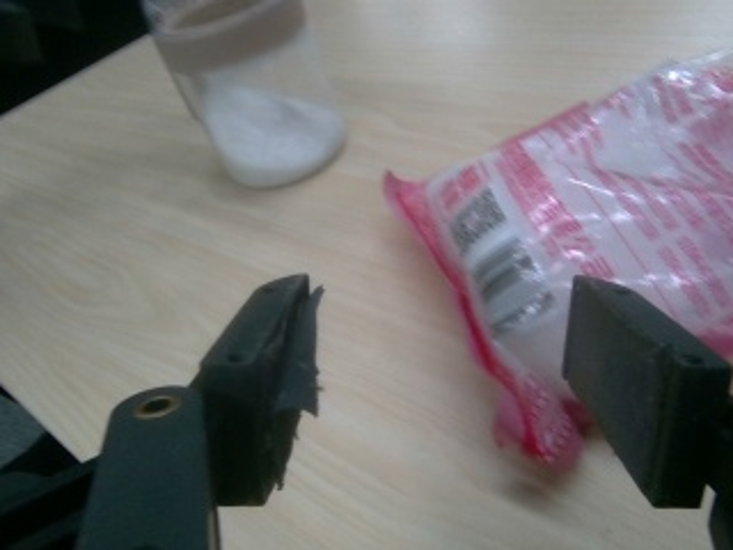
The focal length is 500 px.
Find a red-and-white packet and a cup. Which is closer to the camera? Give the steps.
Red-and-white packet: pixel (686, 198), depth ~ 13.6 cm
Cup: pixel (237, 46), depth ~ 23.8 cm
Compare the depths: 13.6 < 23.8
Closer to the camera: red-and-white packet
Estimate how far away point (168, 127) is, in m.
0.405
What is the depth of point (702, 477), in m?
0.071
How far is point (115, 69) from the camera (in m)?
0.551
